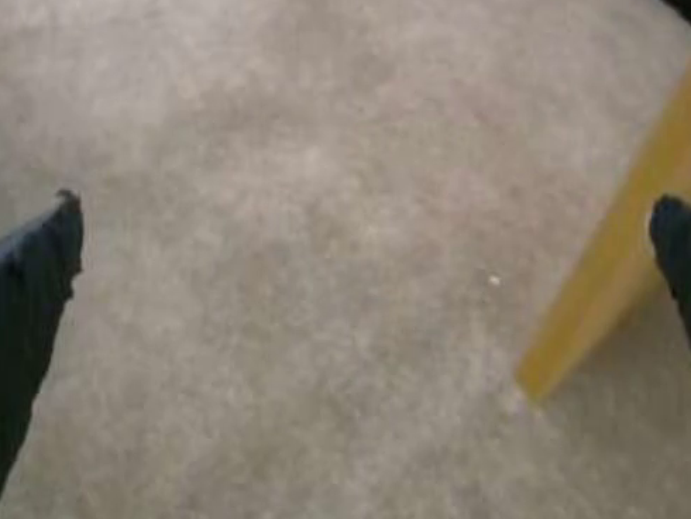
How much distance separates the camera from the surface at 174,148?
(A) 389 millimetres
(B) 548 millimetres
(B) 548 millimetres
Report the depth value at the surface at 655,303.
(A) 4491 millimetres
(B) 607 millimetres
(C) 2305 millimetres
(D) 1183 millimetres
(B) 607 millimetres
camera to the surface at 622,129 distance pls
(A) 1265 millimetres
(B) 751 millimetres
(B) 751 millimetres
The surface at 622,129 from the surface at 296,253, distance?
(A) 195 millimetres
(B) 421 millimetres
(B) 421 millimetres
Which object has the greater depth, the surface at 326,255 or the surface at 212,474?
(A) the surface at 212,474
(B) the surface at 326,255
(B) the surface at 326,255
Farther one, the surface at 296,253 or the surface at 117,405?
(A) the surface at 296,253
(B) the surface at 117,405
(A) the surface at 296,253
